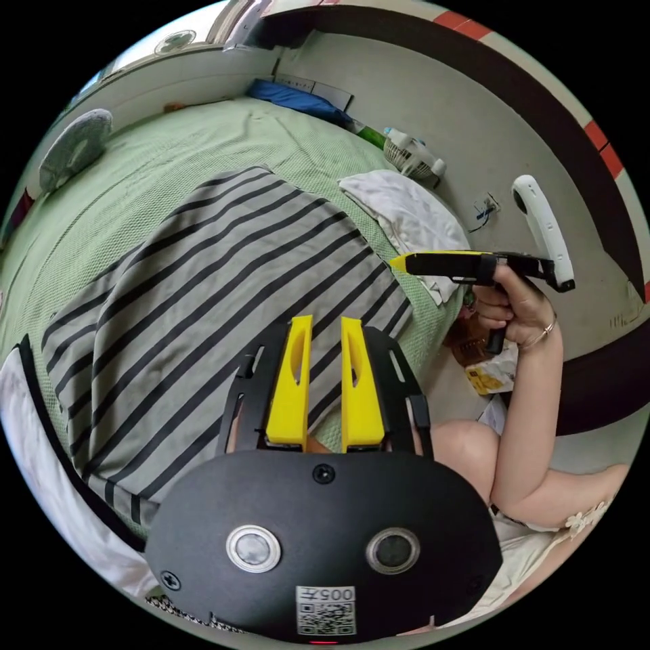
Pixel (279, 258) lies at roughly 24 cm from the camera.
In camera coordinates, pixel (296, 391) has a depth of 8 cm.
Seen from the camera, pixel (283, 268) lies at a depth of 24 cm.
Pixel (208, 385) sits 18 cm from the camera.
